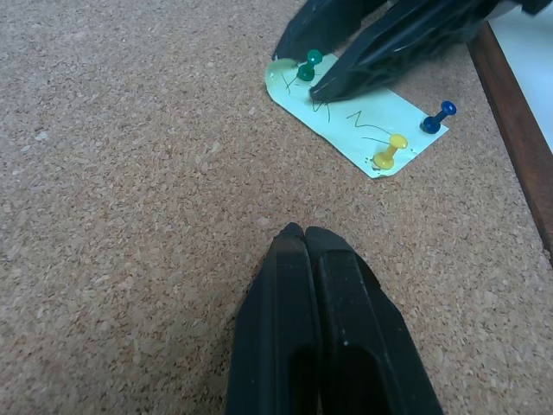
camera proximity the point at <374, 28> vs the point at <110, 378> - the point at <110, 378>
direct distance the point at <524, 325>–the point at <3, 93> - 8 in
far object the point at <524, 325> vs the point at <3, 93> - the point at <3, 93>
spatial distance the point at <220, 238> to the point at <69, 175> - 2 in
